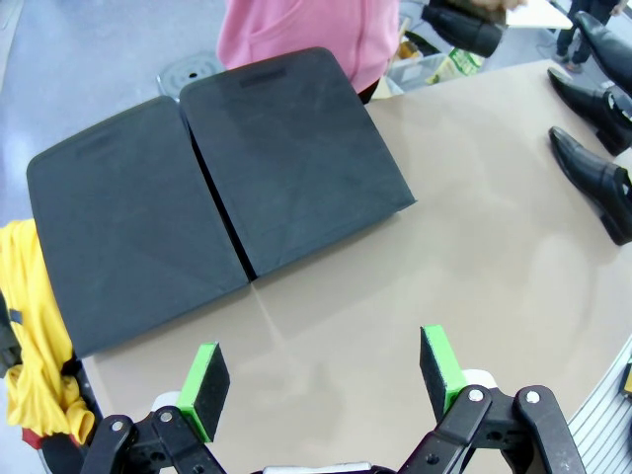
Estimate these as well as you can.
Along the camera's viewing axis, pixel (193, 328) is 40.2 cm out.
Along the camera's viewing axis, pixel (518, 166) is 55.6 cm out.
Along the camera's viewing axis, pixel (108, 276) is 33.8 cm out.
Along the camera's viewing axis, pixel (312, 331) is 41.6 cm out.
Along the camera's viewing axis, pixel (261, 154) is 39.9 cm out.
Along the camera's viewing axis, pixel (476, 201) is 51.4 cm out.
